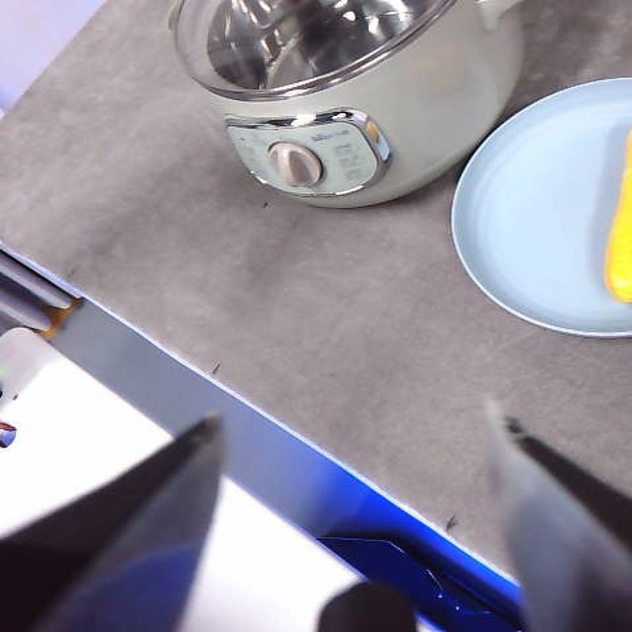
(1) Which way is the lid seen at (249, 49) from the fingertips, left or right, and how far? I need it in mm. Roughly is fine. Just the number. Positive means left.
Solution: +85
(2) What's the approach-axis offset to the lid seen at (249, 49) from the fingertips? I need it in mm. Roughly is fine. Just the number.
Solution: 402
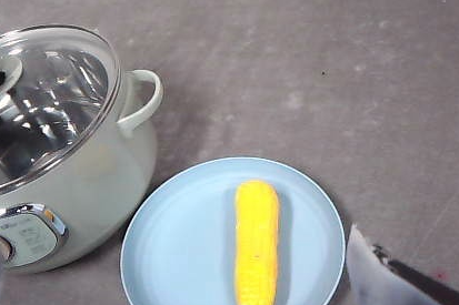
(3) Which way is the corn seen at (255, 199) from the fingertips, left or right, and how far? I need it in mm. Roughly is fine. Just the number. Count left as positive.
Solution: -69
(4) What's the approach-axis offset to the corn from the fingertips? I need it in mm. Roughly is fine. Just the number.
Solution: 288
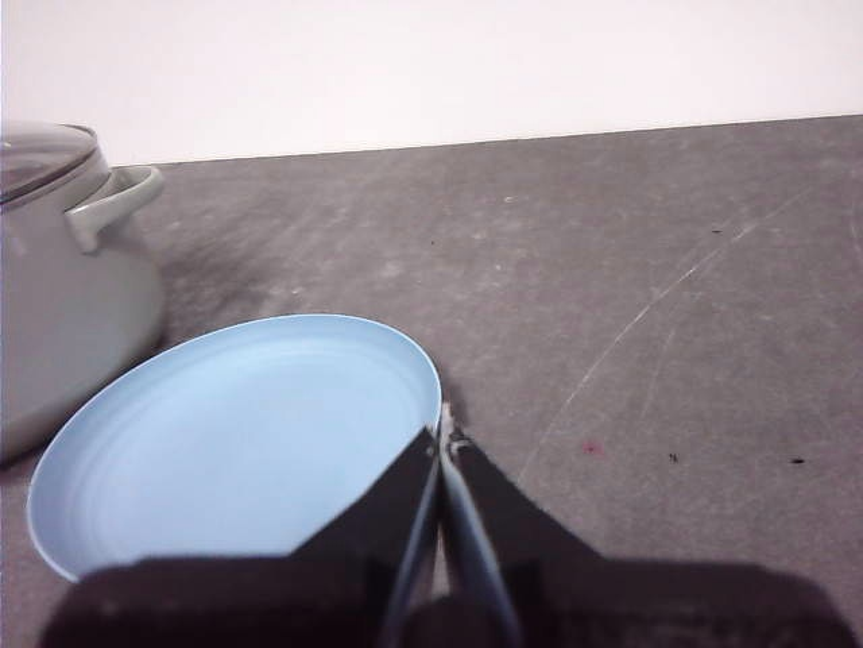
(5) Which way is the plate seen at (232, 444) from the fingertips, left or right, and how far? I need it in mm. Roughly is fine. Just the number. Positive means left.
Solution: +109
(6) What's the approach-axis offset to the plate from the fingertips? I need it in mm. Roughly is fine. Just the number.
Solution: 158
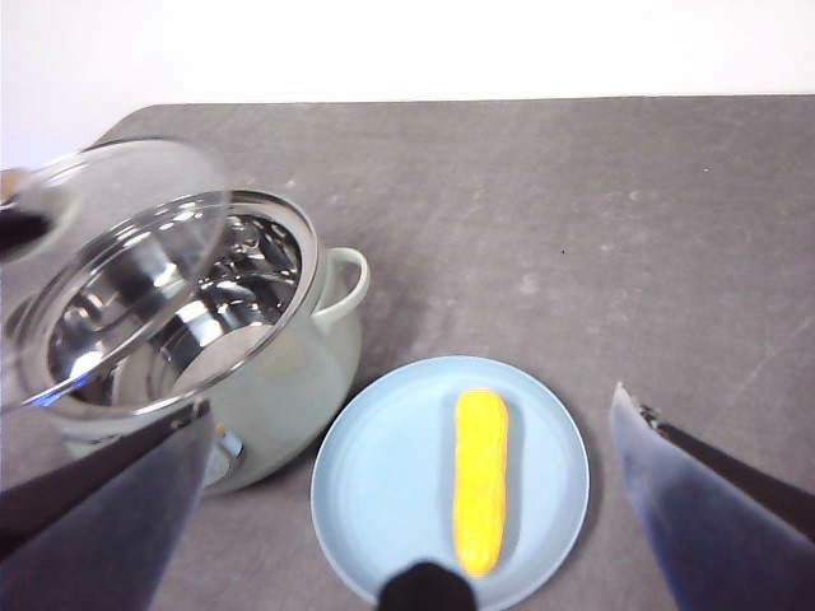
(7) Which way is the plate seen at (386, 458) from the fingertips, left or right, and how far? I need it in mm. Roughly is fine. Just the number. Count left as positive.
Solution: +23
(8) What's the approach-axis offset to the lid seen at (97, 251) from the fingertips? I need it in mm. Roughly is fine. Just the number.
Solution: 341
